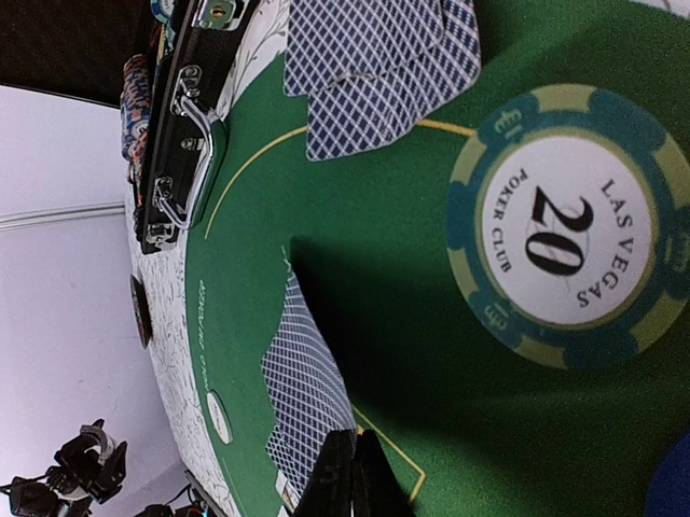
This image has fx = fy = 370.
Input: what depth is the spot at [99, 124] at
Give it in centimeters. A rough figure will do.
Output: about 57 cm
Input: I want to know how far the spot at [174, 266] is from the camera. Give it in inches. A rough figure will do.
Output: about 14 in
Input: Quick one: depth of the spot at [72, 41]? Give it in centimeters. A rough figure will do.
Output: about 28 cm
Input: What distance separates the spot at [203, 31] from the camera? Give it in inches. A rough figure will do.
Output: about 6 in
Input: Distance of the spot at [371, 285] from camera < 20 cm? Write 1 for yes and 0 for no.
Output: 1
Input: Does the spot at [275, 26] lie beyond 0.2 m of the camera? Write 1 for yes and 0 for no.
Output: 0
